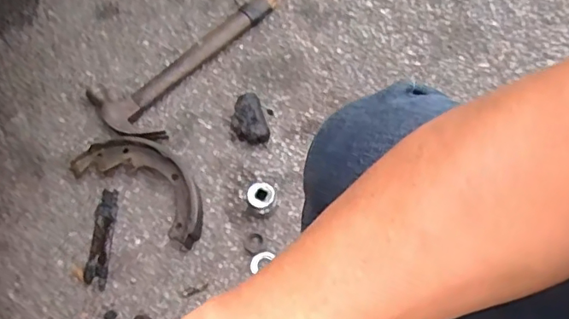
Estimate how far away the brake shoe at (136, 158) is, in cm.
75.2
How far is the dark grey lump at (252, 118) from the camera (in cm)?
78.4
